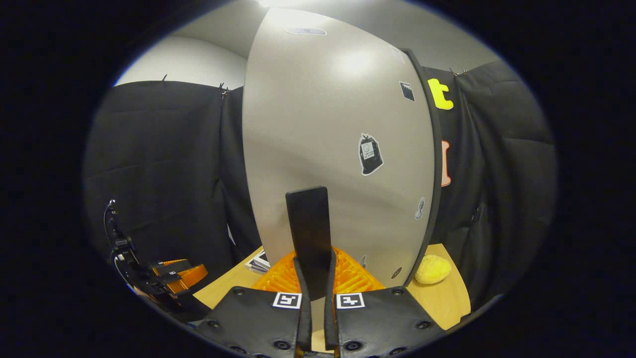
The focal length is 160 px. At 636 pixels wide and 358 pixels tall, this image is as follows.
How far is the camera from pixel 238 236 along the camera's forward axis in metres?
1.18

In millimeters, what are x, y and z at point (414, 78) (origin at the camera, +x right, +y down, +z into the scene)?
(193, -242, 210)

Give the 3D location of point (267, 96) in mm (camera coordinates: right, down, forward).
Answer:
(-48, -91, 121)

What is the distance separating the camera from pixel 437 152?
0.25 metres

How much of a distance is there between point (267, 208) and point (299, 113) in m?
0.10

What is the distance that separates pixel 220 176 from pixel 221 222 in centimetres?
41.4

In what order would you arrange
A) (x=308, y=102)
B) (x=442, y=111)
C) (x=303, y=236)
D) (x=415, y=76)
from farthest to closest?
1. (x=442, y=111)
2. (x=415, y=76)
3. (x=308, y=102)
4. (x=303, y=236)

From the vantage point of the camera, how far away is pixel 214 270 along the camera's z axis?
2.799 ft

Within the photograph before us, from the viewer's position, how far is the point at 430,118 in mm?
238

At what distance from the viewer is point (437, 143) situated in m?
0.24

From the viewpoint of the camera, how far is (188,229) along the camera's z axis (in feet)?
2.56

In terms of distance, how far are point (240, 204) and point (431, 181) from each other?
1.22 meters

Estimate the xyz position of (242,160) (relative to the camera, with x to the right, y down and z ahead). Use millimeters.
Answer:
(-583, -190, 1085)

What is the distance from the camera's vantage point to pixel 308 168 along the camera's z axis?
147 mm

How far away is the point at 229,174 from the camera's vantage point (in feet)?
3.60

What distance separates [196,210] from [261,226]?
1.12 metres

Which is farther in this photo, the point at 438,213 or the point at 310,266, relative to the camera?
the point at 438,213

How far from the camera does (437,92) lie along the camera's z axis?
0.60 m

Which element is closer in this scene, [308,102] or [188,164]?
[308,102]

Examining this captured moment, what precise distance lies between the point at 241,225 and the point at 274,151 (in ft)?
4.15

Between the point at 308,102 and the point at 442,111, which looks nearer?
the point at 308,102

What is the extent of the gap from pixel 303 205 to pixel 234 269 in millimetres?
746

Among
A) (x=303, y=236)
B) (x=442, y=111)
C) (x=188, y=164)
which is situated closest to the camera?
(x=303, y=236)
